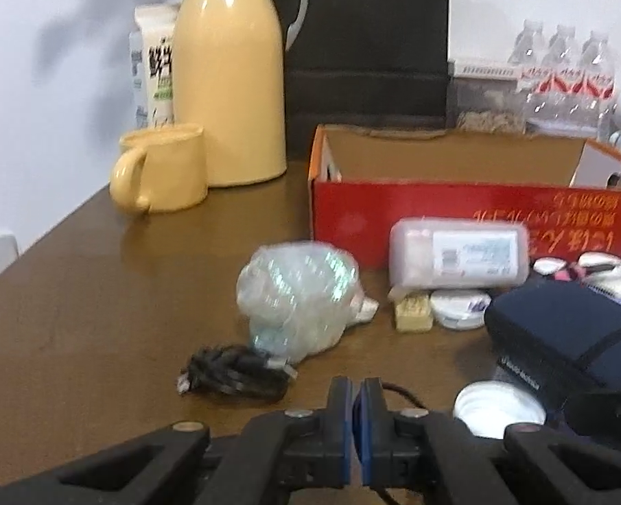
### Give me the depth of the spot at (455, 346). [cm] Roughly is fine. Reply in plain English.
29 cm, roughly.

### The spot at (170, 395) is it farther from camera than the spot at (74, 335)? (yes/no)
no

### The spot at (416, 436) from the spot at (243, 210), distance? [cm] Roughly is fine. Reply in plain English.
Looks like 44 cm.

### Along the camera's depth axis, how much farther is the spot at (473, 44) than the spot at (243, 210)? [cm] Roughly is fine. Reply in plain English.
It's 24 cm deeper.

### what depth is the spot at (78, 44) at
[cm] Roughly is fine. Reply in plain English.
79 cm or so.

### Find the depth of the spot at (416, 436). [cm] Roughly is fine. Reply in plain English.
Looks like 10 cm.

